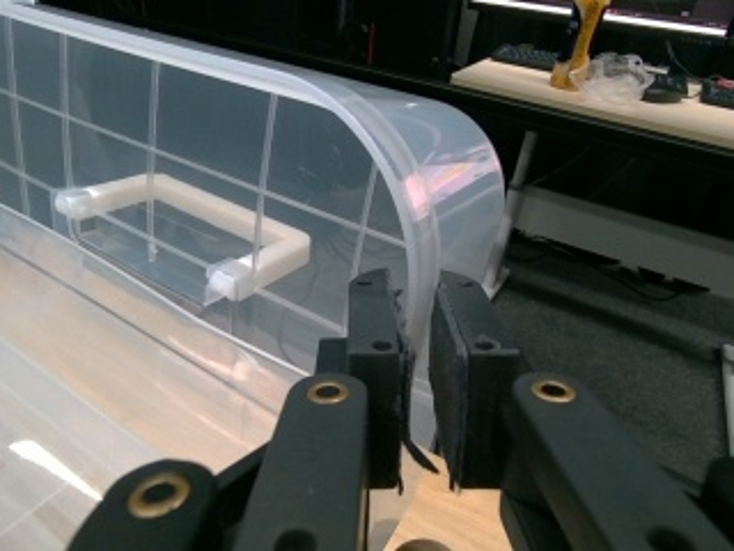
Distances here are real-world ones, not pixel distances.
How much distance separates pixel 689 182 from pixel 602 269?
0.436 m

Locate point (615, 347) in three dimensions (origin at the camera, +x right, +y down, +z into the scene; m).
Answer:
(0.742, 0.216, 1.474)

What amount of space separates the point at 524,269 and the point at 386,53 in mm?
870

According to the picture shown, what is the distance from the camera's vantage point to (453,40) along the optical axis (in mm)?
1411

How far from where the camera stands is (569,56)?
0.979 m

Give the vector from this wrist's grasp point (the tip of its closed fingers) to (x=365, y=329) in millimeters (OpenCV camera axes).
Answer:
(-10, 3, -25)

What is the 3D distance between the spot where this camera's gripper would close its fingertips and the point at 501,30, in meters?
1.414

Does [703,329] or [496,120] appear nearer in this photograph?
[496,120]

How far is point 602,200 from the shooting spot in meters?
1.579

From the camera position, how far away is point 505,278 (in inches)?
67.73

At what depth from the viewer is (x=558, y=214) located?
4.774ft

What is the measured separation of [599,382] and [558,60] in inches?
33.18

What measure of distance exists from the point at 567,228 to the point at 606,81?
0.591 metres

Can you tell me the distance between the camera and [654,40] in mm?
1123

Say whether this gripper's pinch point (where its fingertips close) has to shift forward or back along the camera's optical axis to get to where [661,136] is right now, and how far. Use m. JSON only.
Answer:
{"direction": "forward", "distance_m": 0.673}

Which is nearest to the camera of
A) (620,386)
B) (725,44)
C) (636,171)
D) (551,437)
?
(551,437)

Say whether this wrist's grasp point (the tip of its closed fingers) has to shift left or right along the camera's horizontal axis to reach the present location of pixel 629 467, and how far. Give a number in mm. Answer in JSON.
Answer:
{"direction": "right", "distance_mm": 20}

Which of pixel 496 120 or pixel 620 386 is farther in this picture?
pixel 620 386

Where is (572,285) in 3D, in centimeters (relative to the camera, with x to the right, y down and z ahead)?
(71.2, 3.6, 172.0)

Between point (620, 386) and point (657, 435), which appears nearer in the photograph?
point (657, 435)

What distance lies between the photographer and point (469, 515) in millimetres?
330

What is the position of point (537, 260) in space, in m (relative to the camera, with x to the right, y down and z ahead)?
(0.634, -0.055, 1.843)

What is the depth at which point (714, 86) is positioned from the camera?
1.081 meters

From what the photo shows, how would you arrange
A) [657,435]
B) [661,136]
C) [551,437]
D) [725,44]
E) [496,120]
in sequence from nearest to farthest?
[551,437] < [661,136] < [496,120] < [725,44] < [657,435]

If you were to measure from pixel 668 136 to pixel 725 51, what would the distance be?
0.531 m

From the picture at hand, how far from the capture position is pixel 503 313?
1.567 meters

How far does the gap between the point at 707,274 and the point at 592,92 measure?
0.703 metres
